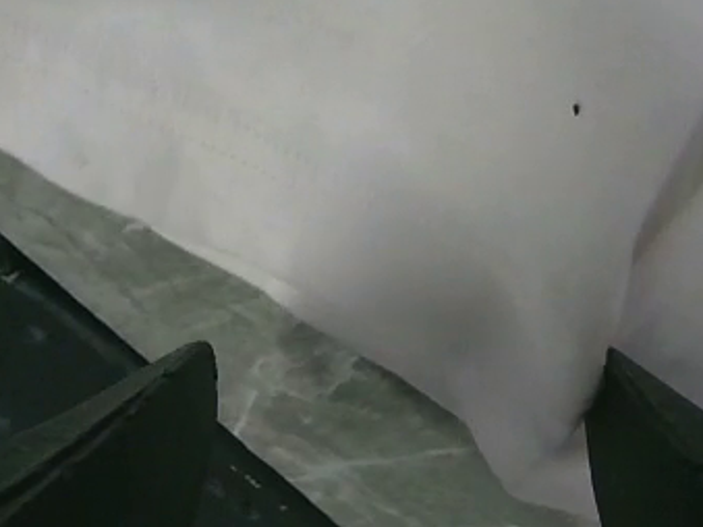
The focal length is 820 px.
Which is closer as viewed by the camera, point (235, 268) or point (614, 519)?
point (614, 519)

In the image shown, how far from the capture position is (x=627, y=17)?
11.8 cm

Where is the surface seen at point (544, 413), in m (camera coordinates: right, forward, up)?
(0.038, 0.156, -0.029)

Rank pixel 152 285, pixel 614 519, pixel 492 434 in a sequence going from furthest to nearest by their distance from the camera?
pixel 152 285, pixel 492 434, pixel 614 519

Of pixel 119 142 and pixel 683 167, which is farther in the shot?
pixel 119 142

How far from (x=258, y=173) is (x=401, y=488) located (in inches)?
3.23

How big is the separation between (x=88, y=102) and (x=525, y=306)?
94 mm

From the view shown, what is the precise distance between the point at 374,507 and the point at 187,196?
87 millimetres

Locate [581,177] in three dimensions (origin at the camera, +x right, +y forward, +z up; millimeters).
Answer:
(38, 132, 14)

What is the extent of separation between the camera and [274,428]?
0.20 meters

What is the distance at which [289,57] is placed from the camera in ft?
0.47

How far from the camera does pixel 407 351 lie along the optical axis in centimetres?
16.6

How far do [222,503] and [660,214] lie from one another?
5.54 inches

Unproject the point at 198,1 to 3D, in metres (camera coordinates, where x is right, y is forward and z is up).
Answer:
(-0.026, 0.144, 0.045)

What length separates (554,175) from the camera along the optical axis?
0.13 m

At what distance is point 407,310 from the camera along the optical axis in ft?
0.52

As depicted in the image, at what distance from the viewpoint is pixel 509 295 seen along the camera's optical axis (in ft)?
0.48

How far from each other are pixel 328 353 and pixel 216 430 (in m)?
0.05

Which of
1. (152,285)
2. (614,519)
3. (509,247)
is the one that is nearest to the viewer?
(614,519)

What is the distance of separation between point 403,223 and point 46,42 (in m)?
0.08

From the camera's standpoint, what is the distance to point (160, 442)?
0.397 ft

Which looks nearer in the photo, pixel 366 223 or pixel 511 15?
pixel 511 15

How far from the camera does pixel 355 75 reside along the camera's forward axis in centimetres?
14.0
